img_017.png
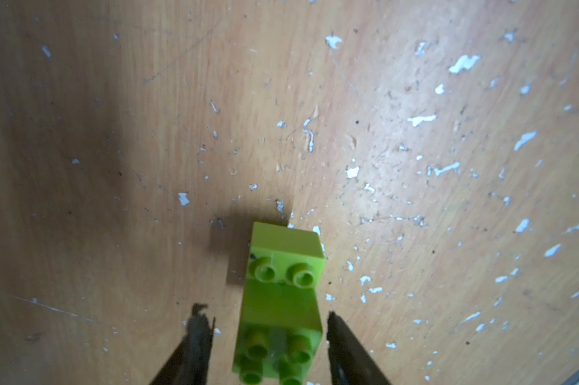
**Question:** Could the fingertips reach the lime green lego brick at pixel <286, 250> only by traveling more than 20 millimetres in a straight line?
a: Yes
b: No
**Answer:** a

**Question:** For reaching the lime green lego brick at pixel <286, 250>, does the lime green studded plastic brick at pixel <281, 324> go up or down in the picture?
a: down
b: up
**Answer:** b

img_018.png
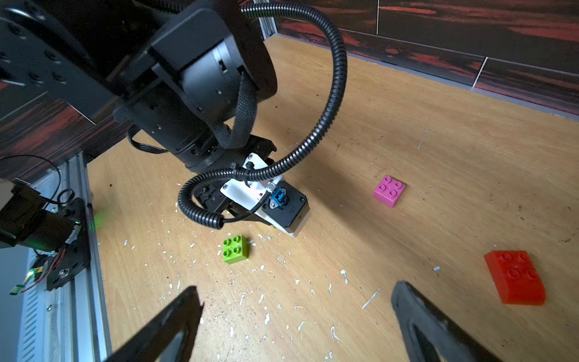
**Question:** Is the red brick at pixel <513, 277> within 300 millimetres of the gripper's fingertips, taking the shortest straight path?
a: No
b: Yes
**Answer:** b

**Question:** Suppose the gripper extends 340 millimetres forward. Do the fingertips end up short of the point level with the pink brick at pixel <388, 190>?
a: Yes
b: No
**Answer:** b

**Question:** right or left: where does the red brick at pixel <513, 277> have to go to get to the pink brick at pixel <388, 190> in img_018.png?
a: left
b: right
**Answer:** a

